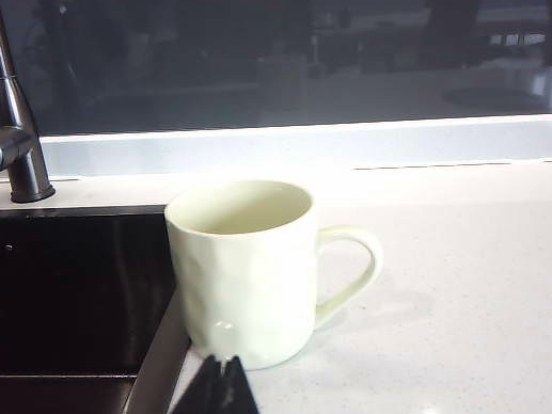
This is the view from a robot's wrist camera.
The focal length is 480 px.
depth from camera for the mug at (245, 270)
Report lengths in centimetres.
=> 25.4 cm
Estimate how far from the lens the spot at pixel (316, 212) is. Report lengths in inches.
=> 10.9 in
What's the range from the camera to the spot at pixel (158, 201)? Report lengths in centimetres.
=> 54.4 cm
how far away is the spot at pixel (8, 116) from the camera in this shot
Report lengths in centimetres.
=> 53.9 cm
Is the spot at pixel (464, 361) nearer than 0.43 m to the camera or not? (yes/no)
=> yes
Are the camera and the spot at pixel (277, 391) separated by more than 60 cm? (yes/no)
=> no
